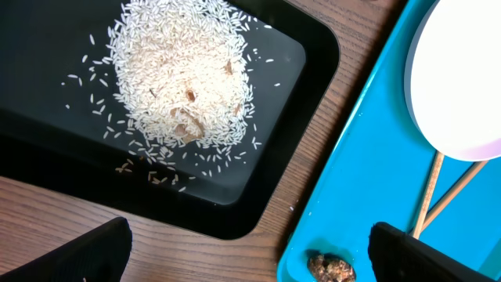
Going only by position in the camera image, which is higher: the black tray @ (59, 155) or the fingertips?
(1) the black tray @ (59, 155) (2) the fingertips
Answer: (1) the black tray @ (59, 155)
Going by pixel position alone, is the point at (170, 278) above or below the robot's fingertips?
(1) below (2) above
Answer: (1) below
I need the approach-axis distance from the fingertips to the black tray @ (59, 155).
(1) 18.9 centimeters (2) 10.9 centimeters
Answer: (2) 10.9 centimeters
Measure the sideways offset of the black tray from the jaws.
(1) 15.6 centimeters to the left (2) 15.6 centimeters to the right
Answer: (1) 15.6 centimeters to the left
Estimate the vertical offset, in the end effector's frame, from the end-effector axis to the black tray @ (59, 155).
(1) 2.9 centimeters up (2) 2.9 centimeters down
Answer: (2) 2.9 centimeters down
